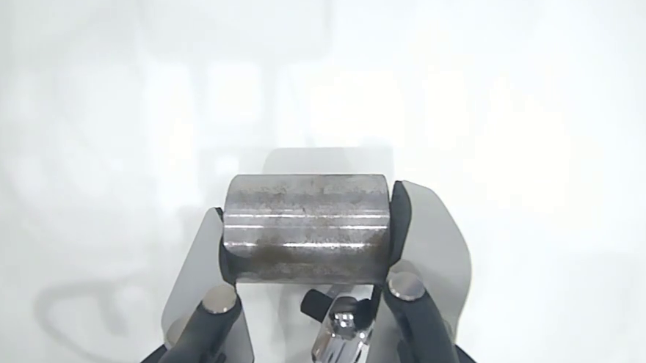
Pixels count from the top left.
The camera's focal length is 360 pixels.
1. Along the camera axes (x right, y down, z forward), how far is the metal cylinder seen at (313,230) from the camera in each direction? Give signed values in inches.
(-0.2, 0.5, 4.4)
